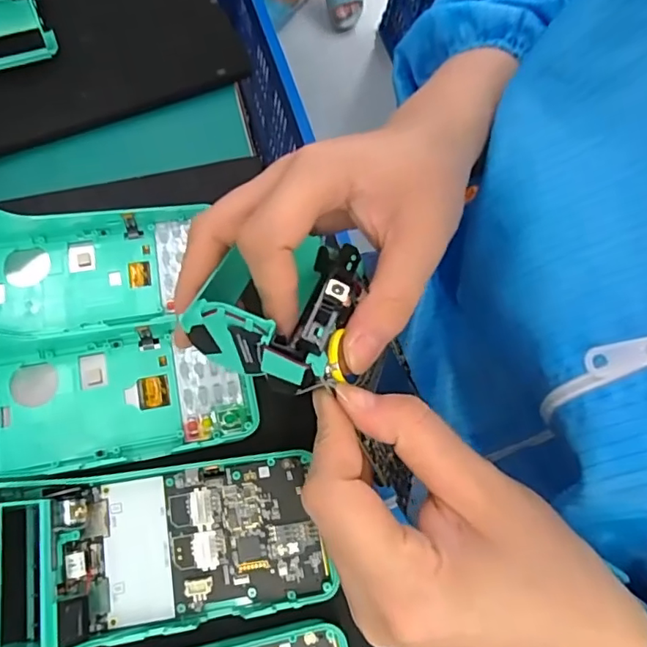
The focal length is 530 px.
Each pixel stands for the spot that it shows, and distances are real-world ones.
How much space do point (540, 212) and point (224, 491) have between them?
20.2 centimetres

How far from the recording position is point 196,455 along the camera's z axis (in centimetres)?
27.8

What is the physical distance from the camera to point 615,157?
0.231 metres

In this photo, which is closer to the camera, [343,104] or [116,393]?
[116,393]

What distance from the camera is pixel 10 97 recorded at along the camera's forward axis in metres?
0.344

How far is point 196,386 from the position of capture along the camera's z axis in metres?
0.297

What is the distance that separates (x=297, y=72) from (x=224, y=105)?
48.48 inches

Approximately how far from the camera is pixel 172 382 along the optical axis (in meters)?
0.297

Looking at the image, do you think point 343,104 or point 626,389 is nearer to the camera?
point 626,389

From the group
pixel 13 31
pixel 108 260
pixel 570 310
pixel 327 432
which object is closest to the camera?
pixel 327 432

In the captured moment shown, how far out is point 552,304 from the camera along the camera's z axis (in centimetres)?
23.0

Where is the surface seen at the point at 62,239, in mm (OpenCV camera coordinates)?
(-165, -53, 317)

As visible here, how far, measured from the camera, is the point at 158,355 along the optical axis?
0.987 ft

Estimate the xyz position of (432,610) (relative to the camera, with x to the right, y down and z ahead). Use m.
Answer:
(0.032, 0.086, 0.167)

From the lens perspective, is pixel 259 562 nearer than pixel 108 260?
Yes

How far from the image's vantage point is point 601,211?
0.229m

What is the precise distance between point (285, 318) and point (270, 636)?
0.155m

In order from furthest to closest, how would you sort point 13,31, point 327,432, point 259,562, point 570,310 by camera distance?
1. point 13,31
2. point 259,562
3. point 570,310
4. point 327,432

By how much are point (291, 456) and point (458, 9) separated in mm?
274

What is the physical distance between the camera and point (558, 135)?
248mm

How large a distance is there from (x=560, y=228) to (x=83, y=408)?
25.4cm

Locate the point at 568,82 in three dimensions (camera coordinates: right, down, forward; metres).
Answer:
(0.104, -0.104, 0.244)

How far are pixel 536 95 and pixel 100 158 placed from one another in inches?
11.76
